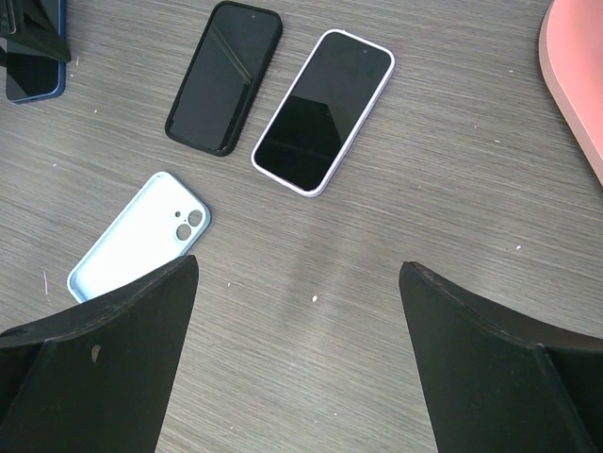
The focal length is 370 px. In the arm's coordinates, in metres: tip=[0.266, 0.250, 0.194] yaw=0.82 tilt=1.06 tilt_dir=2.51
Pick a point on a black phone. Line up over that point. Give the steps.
Black phone: pixel (241, 35)
Spot straight below the gripper: (341, 282)
Offset right in the image ≈ -0.093 m
Offset up in the image ≈ 0.237 m
Image right, in the arm's axes = (cos(yaw), sin(yaw)) = (cos(0.82), sin(0.82)) = (0.682, 0.731)
Image up, in the arm's axes = (-sin(yaw), cos(yaw)) = (-0.731, 0.682)
Move = offset right * image right + offset up * image up = -0.093 * (0.682, 0.731) + 0.237 * (-0.731, 0.682) = (-0.237, 0.094) m
Target = tip + move = (0.266, 0.250) + (-0.237, 0.094) = (0.029, 0.344) m
Length of the move = sqrt((-0.237)^2 + 0.094^2) = 0.255 m
Lined up already (within 0.02 m)? 0.255 >= 0.02, so no
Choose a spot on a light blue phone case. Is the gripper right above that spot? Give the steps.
Light blue phone case: pixel (141, 241)
Spot straight below the gripper: (341, 282)
Offset right in the image ≈ -0.195 m
Offset up in the image ≈ 0.039 m
Image right, in the arm's axes = (cos(yaw), sin(yaw)) = (cos(0.82), sin(0.82)) = (0.682, 0.731)
Image up, in the arm's axes = (-sin(yaw), cos(yaw)) = (-0.731, 0.682)
Move = offset right * image right + offset up * image up = -0.195 * (0.682, 0.731) + 0.039 * (-0.731, 0.682) = (-0.161, -0.116) m
Target = tip + move = (0.266, 0.250) + (-0.161, -0.116) = (0.105, 0.134) m
Length of the move = sqrt((-0.161)^2 + (-0.116)^2) = 0.198 m
Lined up (within 0.02 m)? 0.198 >= 0.02, so no
